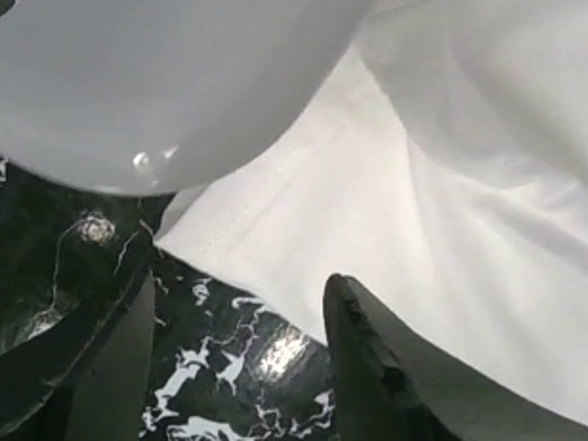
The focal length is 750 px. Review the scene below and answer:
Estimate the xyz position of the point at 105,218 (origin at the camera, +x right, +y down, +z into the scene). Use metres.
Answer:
(-0.067, -0.001, 0.262)

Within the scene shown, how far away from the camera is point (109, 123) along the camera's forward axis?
0.382 ft

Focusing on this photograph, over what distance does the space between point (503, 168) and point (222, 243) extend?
0.087 meters

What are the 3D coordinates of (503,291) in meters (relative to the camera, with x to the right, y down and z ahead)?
(0.066, 0.022, 0.243)

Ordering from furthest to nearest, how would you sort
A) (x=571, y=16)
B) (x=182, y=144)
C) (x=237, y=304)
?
(x=237, y=304)
(x=571, y=16)
(x=182, y=144)

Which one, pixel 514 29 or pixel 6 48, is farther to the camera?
pixel 514 29

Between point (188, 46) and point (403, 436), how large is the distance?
0.242 ft

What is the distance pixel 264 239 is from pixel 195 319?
5.7 centimetres

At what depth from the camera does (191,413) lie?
1.015ft

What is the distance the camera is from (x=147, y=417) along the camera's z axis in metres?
0.316

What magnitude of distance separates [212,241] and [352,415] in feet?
0.445

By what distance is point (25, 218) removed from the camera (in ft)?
0.885

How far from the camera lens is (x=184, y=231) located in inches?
9.05

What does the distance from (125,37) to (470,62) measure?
11.1 centimetres

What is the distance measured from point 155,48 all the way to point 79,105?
0.016m

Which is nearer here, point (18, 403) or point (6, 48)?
point (18, 403)

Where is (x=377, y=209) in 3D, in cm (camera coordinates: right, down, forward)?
(2.6, -0.4, 23.5)

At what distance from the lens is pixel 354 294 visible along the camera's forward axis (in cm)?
13.0

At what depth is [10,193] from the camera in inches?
10.40

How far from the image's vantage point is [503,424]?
0.257 feet

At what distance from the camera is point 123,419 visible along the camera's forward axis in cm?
10.5

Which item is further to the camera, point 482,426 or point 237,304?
point 237,304

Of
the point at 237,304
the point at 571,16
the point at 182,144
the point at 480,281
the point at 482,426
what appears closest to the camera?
the point at 482,426
